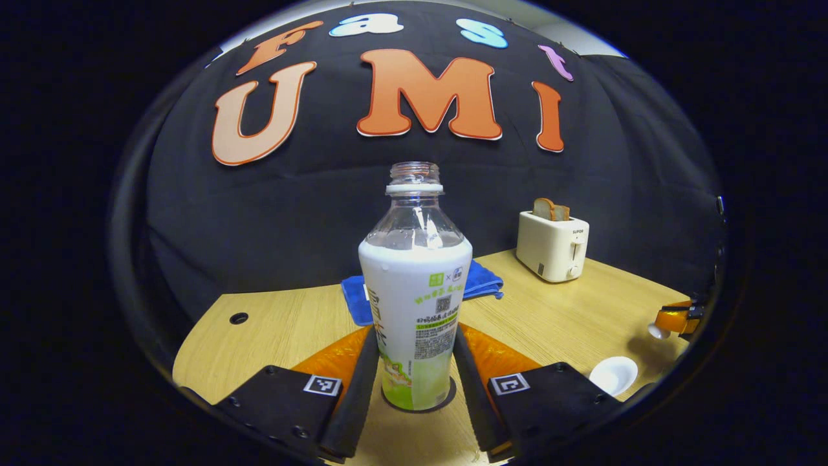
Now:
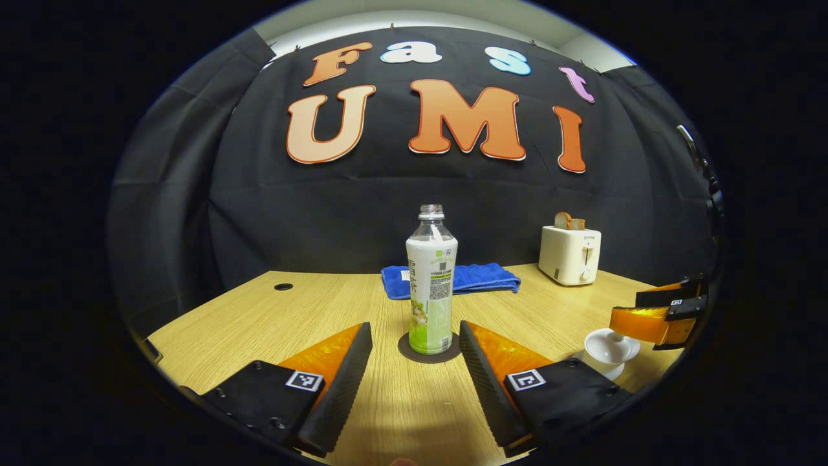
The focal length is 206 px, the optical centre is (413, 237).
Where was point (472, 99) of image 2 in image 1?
[439, 70]
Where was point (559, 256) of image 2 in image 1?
[545, 251]
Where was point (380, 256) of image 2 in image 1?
[336, 265]
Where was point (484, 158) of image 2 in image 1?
[454, 138]
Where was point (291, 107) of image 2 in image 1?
[218, 101]
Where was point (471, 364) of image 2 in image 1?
on the gripper
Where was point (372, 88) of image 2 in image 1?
[313, 64]
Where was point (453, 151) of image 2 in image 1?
[415, 131]
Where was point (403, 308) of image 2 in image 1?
hidden
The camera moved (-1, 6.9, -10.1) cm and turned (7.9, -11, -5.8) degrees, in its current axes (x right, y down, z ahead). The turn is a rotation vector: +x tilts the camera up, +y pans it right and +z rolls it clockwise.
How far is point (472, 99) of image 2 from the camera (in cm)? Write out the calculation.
Same point in image 1: (439, 70)
Lens distortion: too large to triangulate
Depth by eye: about 50.4 cm
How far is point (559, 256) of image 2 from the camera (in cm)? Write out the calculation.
Same point in image 1: (545, 251)
Lens distortion: too large to triangulate
Depth by eye: about 44.1 cm
